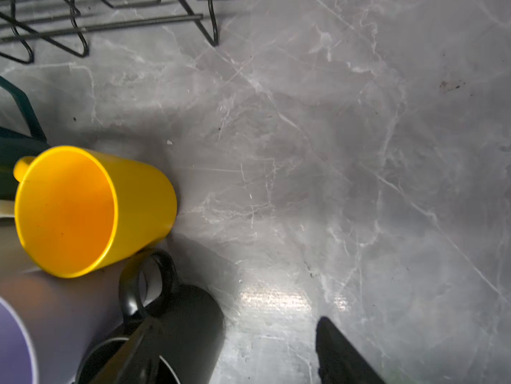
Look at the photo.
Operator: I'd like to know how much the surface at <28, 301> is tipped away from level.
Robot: 85°.
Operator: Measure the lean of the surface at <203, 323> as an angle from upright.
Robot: 2°.
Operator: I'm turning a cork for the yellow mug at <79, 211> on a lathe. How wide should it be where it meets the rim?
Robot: 7.5 cm.
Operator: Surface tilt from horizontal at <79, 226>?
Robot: 87°.
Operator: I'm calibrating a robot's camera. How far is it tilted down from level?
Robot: 85°.
